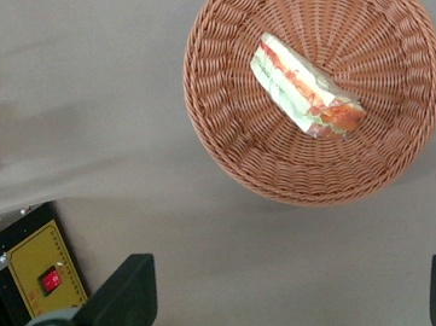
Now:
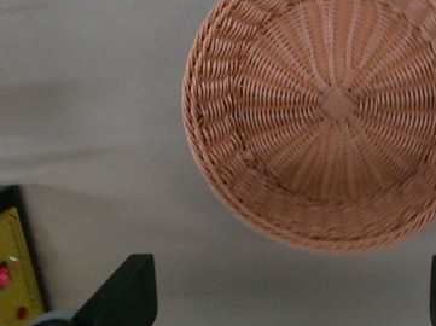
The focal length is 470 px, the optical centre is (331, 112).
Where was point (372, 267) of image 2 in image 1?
[371, 216]
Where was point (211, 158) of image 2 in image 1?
[218, 142]
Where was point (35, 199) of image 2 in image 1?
[69, 211]
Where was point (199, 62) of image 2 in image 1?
[194, 61]
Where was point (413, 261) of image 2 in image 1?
[405, 204]
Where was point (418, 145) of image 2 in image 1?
[390, 102]
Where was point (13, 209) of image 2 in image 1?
[52, 222]
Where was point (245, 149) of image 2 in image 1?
[245, 132]
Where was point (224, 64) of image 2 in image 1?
[214, 61]
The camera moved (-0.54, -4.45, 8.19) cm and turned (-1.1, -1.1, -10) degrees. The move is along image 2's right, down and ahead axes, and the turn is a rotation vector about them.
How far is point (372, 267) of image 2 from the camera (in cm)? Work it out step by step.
Match in image 1: (371, 216)
Lens distortion: small
With the camera's turn undone = (371, 216) rotated by (1.1, 1.1, 10) degrees = (362, 213)
Parallax in y = 213 − 267 = -54 px
Pixels from centre = 213 − 112 = 101 px
Depth = (focal length × move down − pixels from centre × move ahead) ÷ parallax = (470 × (-4.45) − 101 × 8.19) ÷ (-54) = (-2091.5 − 827.19) ÷ (-54) = -2918.69 ÷ (-54) = 54.0 cm
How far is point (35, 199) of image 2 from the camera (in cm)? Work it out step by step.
Match in image 1: (69, 211)
Lens distortion: small
With the camera's turn undone = (69, 211) rotated by (1.1, 1.1, 10) degrees = (69, 155)
Parallax in y = 155 − 199 = -44 px
Pixels from centre = 155 − 112 = 43 px
Depth = (focal length × move down − pixels from centre × move ahead) ÷ parallax = (470 × (-4.45) − 43 × 8.19) ÷ (-44) = (-2091.5 − 352.17) ÷ (-44) = -2443.67 ÷ (-44) = 55.5 cm
